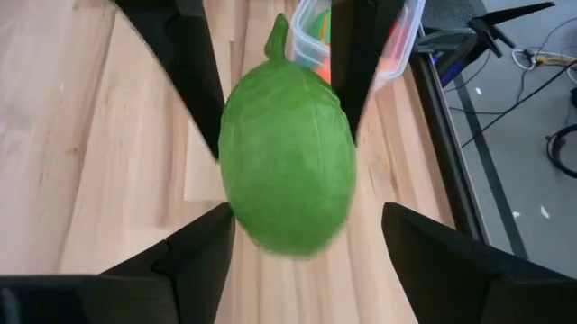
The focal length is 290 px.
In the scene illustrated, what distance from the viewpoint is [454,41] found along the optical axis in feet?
1.32

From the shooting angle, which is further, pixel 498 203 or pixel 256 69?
pixel 498 203

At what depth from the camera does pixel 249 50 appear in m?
0.36

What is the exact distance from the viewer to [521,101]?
169.2 centimetres

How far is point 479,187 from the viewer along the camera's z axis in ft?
4.55

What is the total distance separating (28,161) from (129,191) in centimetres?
9.3

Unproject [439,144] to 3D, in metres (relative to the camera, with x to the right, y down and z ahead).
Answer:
(0.186, -0.025, 0.355)

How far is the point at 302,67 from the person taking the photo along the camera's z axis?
3.85 inches

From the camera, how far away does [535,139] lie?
1.60m

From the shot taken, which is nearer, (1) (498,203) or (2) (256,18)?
(2) (256,18)

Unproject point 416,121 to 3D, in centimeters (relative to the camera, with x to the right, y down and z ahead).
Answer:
(16.7, -5.5, 37.5)

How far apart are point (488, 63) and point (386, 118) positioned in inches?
74.05

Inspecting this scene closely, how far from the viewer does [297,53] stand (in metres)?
0.30

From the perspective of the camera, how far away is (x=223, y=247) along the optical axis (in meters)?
0.09

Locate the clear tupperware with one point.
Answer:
(397, 36)

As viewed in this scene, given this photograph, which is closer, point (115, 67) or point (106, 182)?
point (106, 182)

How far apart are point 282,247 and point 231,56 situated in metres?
0.32

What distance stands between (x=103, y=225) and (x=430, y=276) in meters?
0.27
